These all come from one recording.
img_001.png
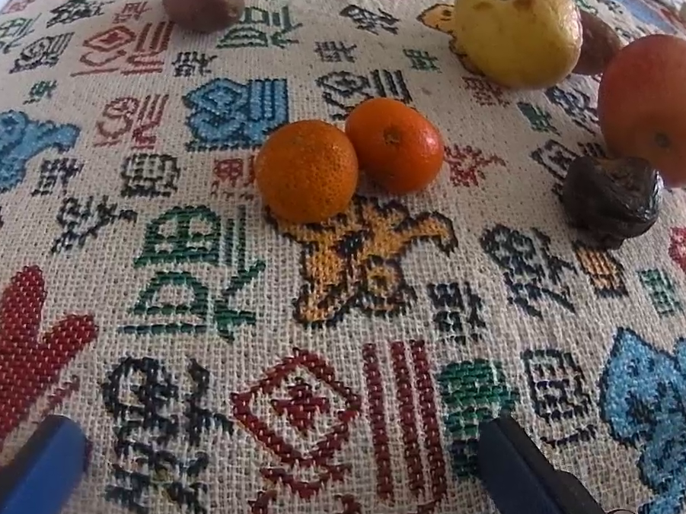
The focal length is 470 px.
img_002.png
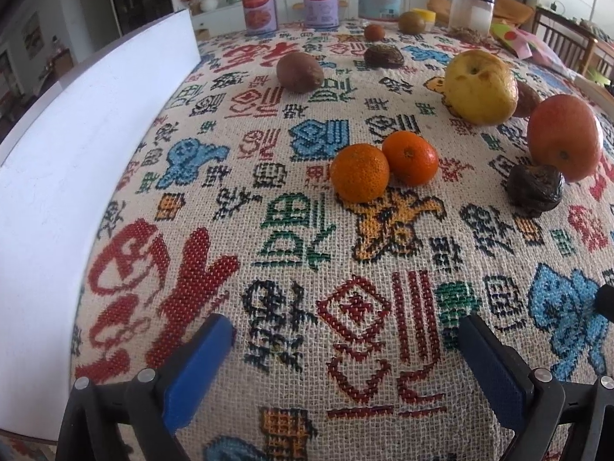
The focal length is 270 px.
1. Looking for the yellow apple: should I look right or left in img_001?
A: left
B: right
B
